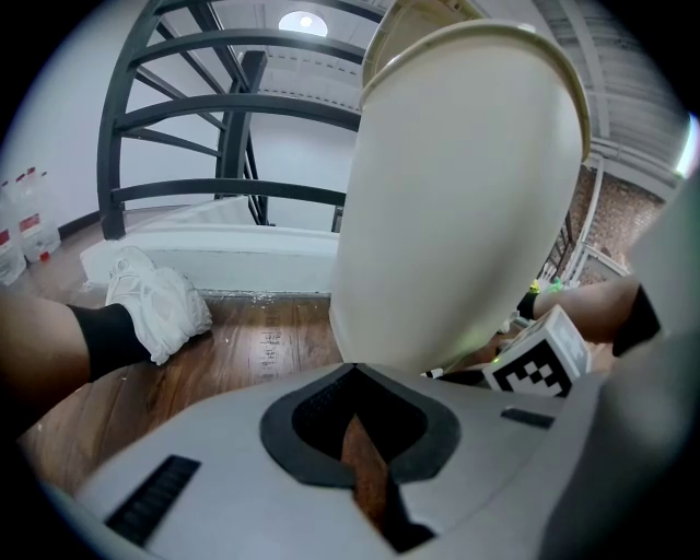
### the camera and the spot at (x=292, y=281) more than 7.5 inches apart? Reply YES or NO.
YES

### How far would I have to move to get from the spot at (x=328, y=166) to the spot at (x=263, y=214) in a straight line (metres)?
1.407 metres

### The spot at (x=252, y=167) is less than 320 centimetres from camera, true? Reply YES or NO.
YES

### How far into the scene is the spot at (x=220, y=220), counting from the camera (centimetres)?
73.9 centimetres

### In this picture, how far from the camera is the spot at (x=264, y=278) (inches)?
12.4 inches

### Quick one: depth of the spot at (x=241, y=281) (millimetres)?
301 millimetres

